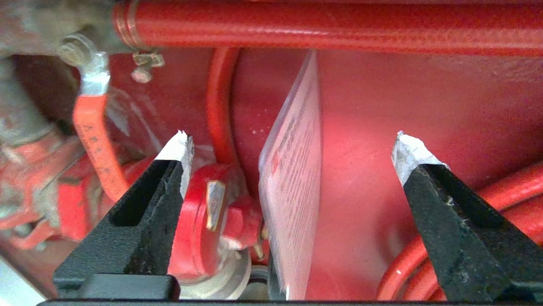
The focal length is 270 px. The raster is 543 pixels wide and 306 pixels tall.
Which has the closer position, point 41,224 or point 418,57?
point 418,57

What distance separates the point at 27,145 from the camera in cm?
22.2

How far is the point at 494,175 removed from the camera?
0.728 feet

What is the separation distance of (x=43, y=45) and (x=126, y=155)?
111 mm

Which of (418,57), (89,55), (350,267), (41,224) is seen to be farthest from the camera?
(350,267)

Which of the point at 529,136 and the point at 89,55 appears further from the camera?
the point at 529,136

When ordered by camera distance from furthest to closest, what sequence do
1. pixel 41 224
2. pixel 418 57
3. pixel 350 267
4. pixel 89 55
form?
pixel 350 267 > pixel 41 224 > pixel 418 57 > pixel 89 55

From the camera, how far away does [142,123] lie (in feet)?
0.994

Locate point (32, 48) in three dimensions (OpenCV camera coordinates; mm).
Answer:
(-142, -62, 158)

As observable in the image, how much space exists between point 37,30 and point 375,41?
0.592 feet

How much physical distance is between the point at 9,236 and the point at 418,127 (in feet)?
1.169

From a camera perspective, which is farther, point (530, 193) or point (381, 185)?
point (381, 185)

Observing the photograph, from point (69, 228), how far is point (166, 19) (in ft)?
0.618

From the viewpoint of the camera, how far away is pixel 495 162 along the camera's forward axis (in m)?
0.216

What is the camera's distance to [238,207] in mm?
217

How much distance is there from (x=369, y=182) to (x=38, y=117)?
301 mm

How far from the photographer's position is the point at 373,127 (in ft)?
0.754

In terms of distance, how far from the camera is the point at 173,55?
0.243m

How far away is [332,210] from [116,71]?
0.267 metres

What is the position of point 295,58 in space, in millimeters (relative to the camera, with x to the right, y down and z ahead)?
(18, -75, 214)

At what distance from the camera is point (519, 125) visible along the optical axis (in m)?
0.196

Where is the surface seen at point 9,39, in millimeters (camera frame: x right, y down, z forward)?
(-153, -66, 156)

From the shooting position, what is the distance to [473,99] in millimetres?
195
